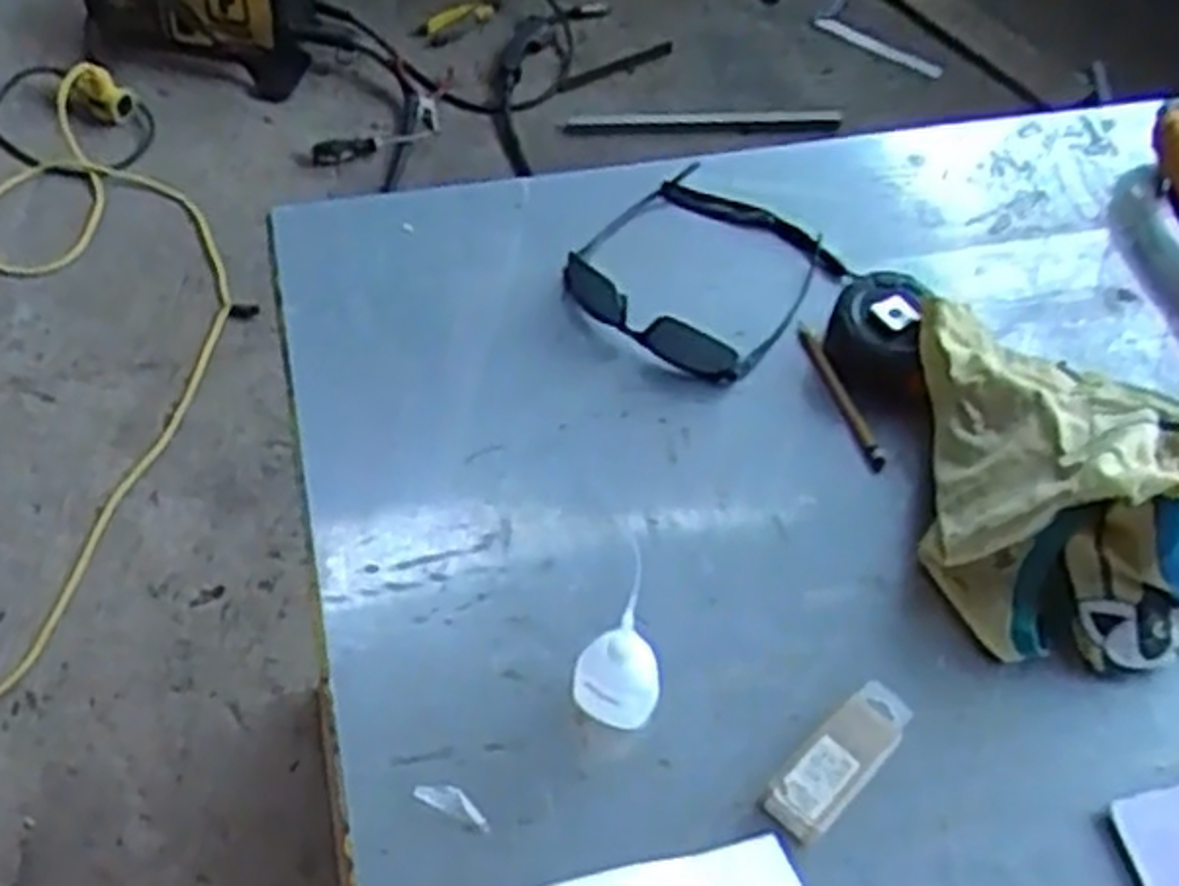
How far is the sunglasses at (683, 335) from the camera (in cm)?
85.0
